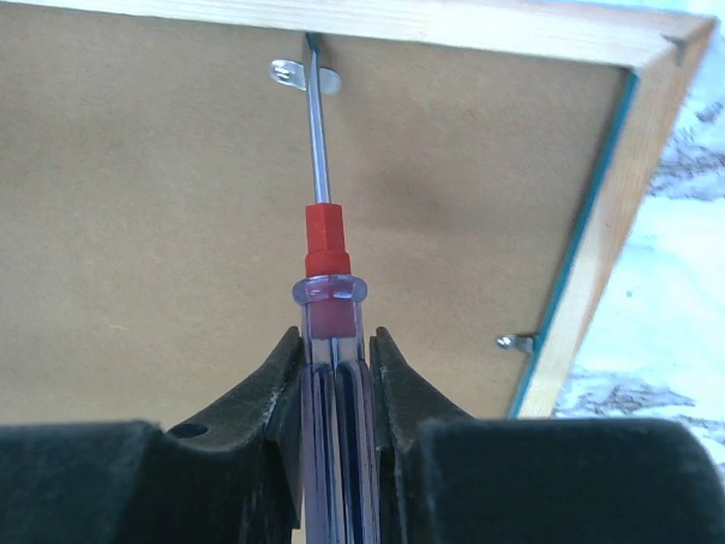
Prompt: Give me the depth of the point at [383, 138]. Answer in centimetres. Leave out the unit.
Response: 17.5

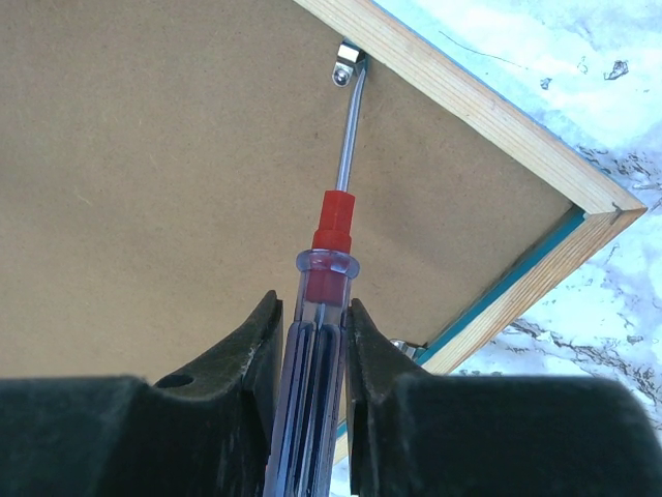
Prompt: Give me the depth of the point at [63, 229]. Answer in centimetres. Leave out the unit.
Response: 23.0

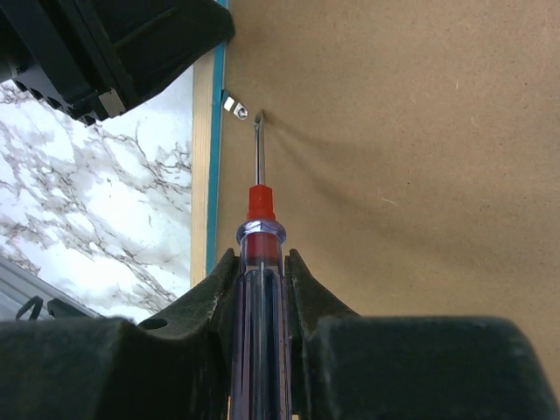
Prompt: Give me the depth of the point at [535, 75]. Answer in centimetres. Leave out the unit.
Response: 13.5

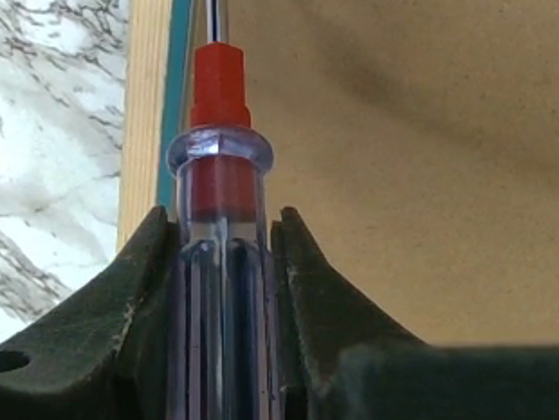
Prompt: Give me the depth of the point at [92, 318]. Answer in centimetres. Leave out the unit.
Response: 8.9

